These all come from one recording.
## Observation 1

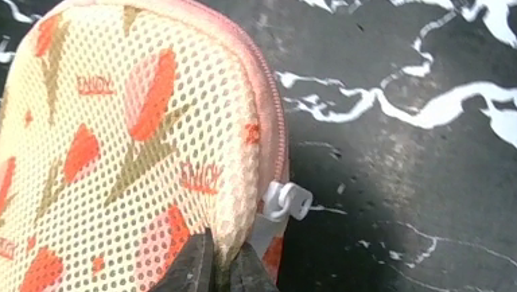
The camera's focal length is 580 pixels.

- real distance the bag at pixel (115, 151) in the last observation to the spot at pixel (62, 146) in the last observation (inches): 1.1
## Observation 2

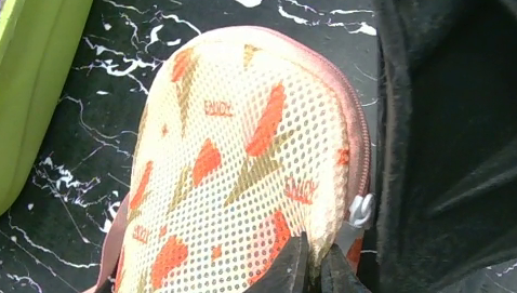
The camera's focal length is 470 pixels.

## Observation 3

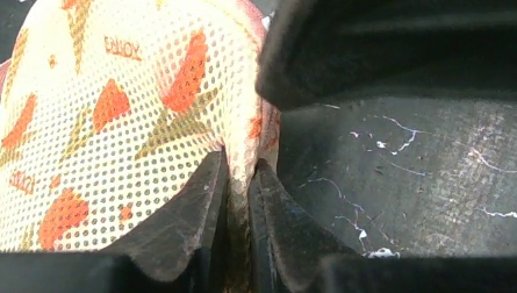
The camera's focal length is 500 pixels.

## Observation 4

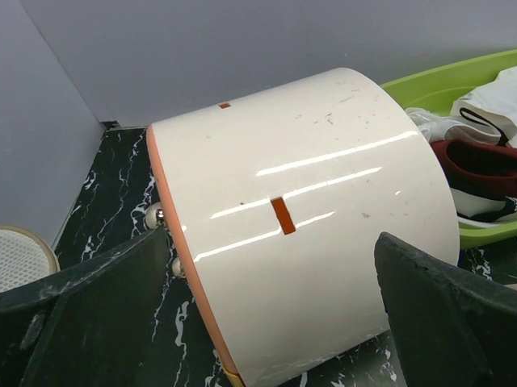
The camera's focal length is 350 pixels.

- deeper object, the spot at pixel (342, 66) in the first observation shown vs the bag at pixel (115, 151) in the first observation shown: spot at pixel (342, 66) in the first observation shown
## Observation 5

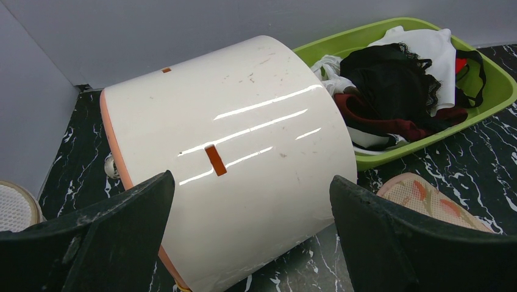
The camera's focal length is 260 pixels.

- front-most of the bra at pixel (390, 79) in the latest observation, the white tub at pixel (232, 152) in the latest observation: white tub
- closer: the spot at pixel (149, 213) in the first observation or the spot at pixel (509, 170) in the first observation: spot at pixel (149, 213) in the first observation
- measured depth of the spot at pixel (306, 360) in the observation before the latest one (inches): 9.1
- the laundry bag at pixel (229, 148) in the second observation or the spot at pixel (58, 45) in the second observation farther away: spot at pixel (58, 45) in the second observation
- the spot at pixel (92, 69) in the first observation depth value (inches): 7.4
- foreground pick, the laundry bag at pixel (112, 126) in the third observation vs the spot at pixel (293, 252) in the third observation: spot at pixel (293, 252) in the third observation
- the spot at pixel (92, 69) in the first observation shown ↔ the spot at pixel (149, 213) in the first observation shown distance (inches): 2.2
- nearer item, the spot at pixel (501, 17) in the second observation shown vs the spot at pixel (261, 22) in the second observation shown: spot at pixel (501, 17) in the second observation shown
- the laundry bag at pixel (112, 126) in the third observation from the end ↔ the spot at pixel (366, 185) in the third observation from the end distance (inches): 5.0
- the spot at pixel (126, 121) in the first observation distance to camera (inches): 6.9
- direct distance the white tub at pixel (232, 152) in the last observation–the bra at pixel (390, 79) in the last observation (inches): 14.0
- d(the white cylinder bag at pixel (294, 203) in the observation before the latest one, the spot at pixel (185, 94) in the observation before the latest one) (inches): 19.1
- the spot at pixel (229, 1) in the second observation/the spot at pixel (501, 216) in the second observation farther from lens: spot at pixel (229, 1) in the second observation
